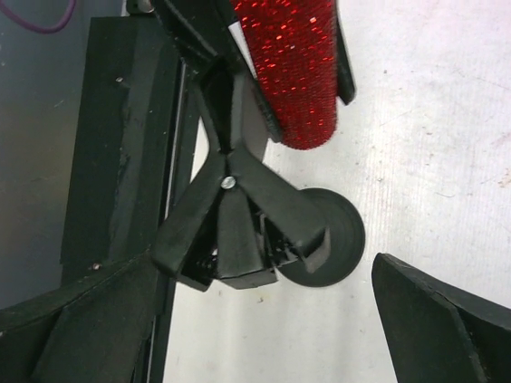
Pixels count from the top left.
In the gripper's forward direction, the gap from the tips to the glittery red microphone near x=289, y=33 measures 5 cm.
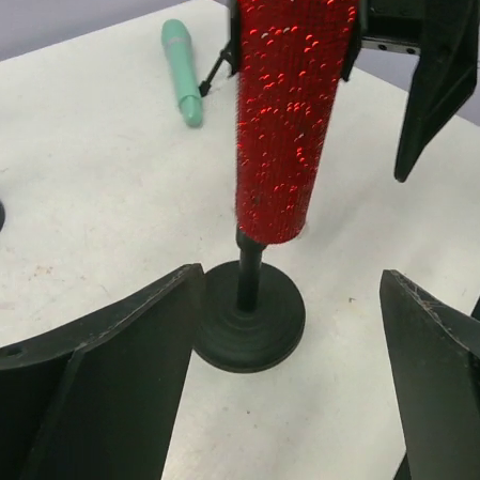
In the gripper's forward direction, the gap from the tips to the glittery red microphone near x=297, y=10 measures 5 cm.
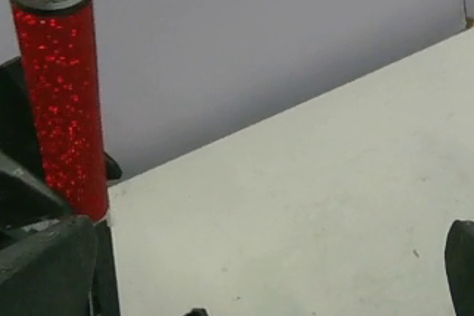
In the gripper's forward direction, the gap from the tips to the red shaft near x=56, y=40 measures 15 cm.
